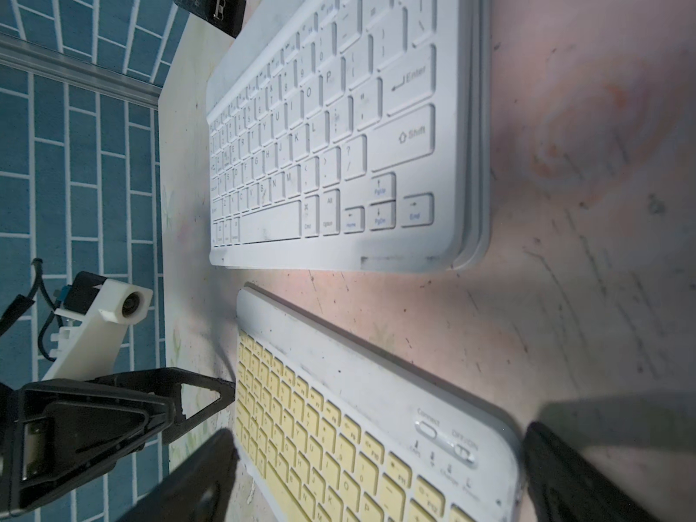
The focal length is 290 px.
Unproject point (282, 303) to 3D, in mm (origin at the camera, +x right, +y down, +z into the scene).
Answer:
(-48, 30, 222)

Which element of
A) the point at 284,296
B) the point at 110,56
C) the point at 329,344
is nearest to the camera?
the point at 329,344

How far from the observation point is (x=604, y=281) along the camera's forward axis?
7.6 centimetres

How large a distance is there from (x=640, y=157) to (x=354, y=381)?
13.7 centimetres

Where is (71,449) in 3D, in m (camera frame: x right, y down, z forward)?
(-0.167, 0.107, 0.189)

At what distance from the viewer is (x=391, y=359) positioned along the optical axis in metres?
0.14

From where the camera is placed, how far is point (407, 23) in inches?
4.05

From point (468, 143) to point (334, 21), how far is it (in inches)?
3.38

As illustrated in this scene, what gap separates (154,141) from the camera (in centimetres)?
64.6

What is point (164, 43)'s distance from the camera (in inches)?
20.57

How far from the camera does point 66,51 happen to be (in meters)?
0.54

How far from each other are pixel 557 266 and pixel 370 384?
9.6cm

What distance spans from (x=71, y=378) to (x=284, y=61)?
9.92 inches

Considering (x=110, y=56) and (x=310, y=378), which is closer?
(x=310, y=378)

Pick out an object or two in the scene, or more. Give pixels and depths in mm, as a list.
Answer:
- yellow-keyed keypad [358, 429]: 150 mm
- white-keyed keypad [335, 135]: 131 mm

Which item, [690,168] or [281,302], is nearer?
[690,168]

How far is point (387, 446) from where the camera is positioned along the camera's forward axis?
134 millimetres

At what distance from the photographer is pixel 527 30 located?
92 mm
